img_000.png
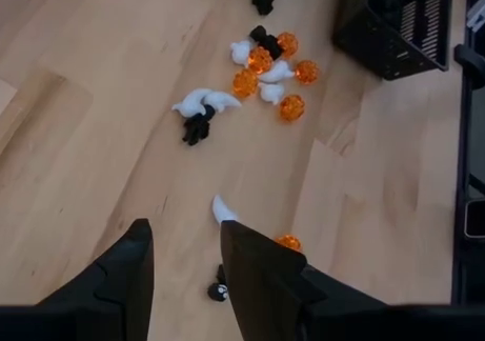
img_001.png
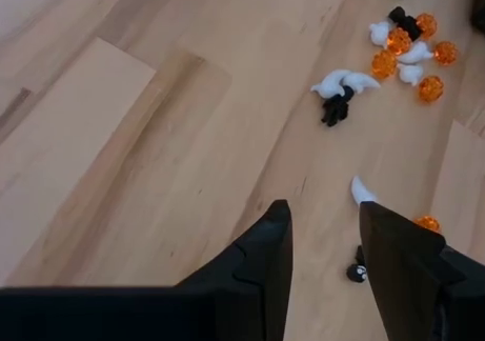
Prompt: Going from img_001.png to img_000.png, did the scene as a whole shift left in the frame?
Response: yes

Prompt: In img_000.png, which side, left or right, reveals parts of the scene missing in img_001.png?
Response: right

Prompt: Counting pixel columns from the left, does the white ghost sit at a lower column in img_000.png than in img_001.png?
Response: yes

